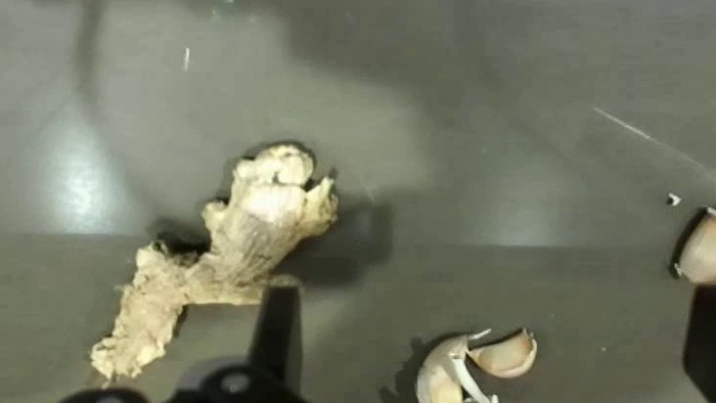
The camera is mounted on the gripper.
[INFO] which nearer point (335, 383) or the ginger root at (243, 245): the ginger root at (243, 245)
[INFO] measured distance the small clove at (506, 354) to the ginger root at (243, 245): 11 cm
[INFO] spatial distance the tan clove at (715, 246) to point (357, 16): 16 cm
[INFO] the tan clove at (715, 246) depth estimate: 26 cm
[INFO] estimated depth of point (357, 16): 23 cm
[INFO] Distance (point (400, 133), point (72, 83)): 10 cm
[INFO] est. distance point (335, 383) to point (435, 69): 12 cm
